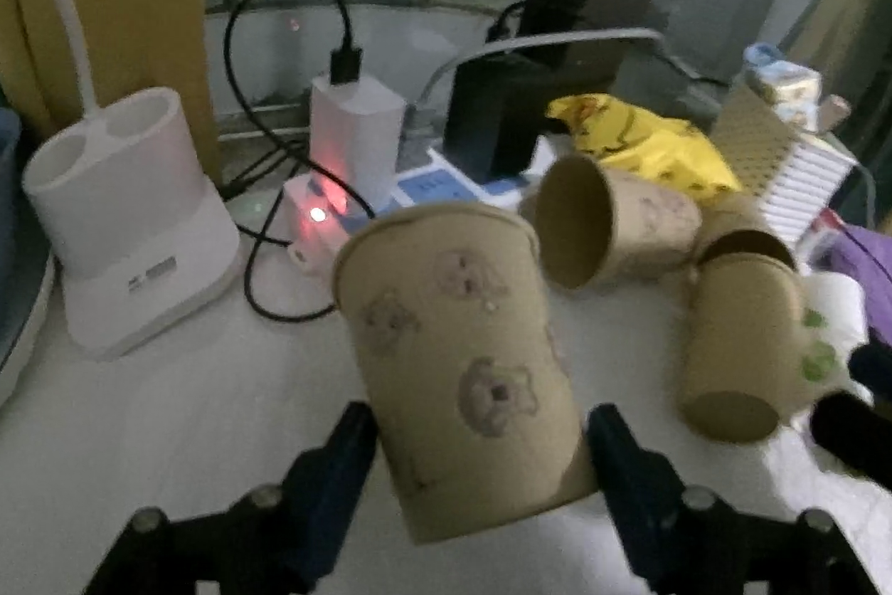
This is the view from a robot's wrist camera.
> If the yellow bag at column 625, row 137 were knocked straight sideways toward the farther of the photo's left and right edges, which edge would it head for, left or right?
left
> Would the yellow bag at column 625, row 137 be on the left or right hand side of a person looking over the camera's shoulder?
right
